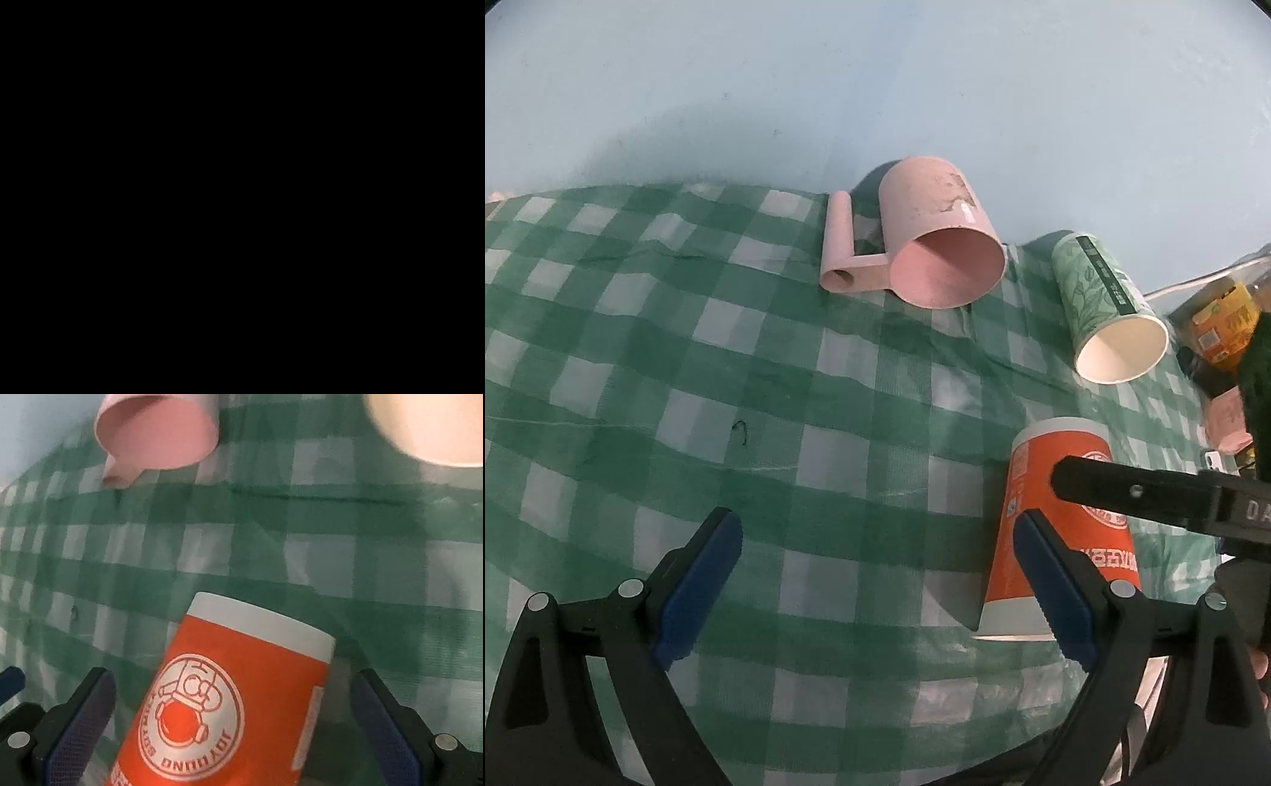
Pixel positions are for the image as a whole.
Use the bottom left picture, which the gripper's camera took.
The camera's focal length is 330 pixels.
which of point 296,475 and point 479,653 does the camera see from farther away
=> point 296,475
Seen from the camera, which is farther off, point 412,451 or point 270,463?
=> point 270,463
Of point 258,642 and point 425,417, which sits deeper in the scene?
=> point 425,417
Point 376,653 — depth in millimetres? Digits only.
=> 135
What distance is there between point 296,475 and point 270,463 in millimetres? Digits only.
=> 19
